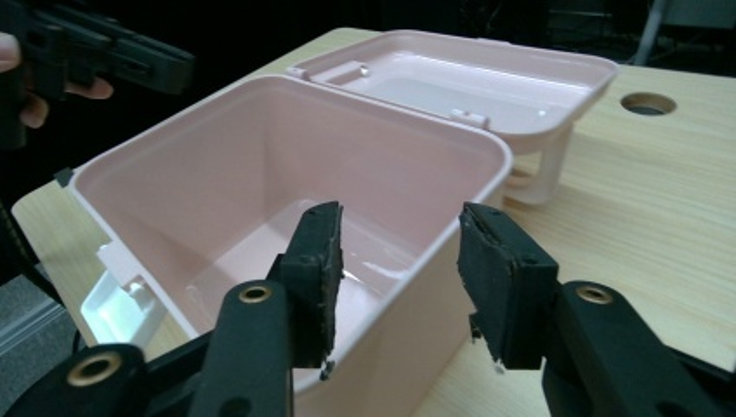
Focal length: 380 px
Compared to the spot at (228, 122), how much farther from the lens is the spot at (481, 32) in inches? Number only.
64.0
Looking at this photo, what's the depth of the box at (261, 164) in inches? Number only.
12.8
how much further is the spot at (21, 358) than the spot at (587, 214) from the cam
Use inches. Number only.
29.6
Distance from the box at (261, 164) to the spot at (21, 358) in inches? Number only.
48.6
